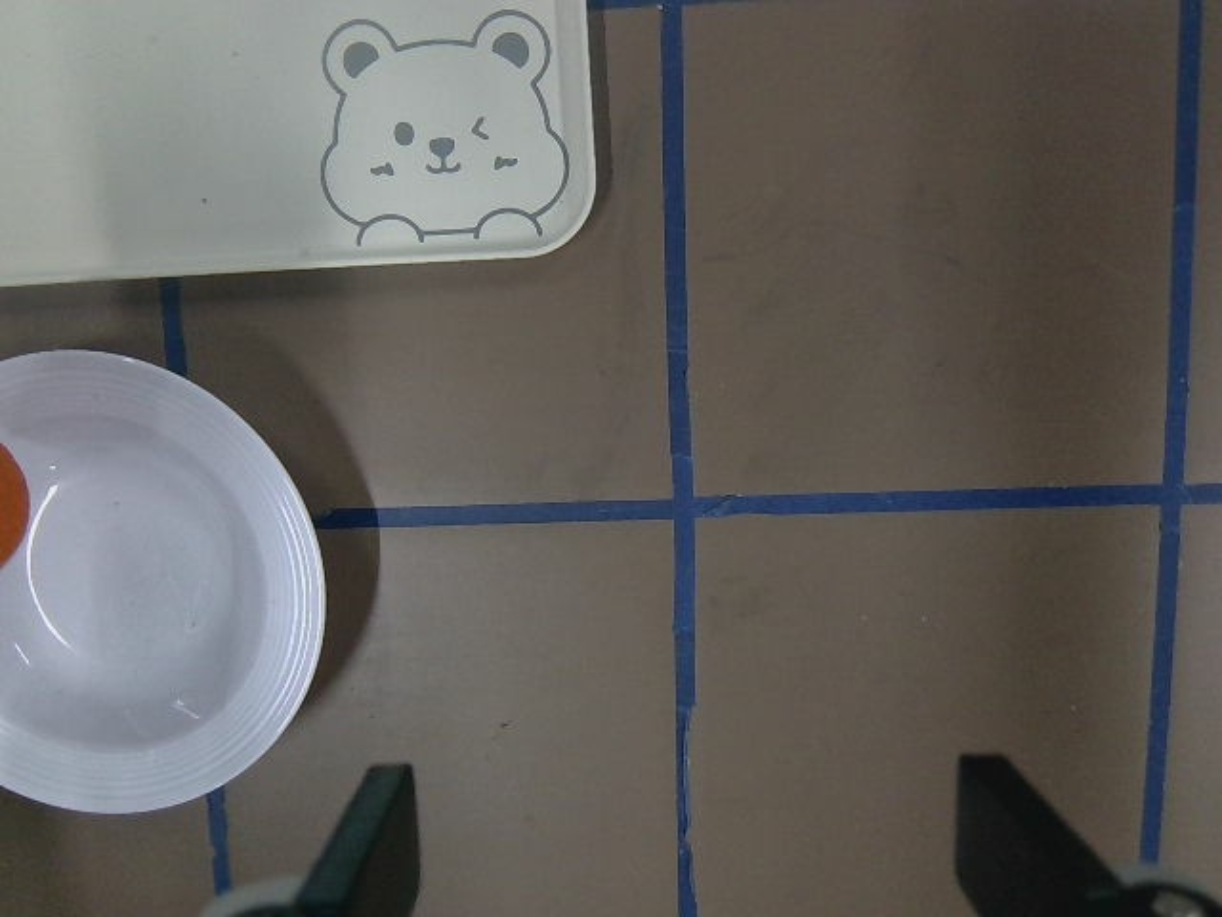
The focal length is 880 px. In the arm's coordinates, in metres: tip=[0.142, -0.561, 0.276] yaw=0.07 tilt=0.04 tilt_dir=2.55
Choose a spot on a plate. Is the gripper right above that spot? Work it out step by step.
Plate: pixel (163, 591)
Going straight down, the gripper lands at: (658, 537)
Gap right in the image ≈ -0.246 m
Gap up in the image ≈ -0.023 m
Image right, in the arm's axes = (cos(yaw), sin(yaw)) = (cos(0.07), sin(0.07)) = (0.998, 0.070)
Image up, in the arm's axes = (-sin(yaw), cos(yaw)) = (-0.070, 0.998)
Move = gap right × image right + gap up × image up = -0.246 × (0.998, 0.070) + (-0.023) × (-0.070, 0.998) = (-0.244, -0.040) m
New position = tip + move = (0.142, -0.561) + (-0.244, -0.040) = (-0.102, -0.601) m
Length of the move = √((-0.244)² + (-0.040)²) = 0.247 m
Lined up (within 0.02 m)? 0.247 ≥ 0.02, so no
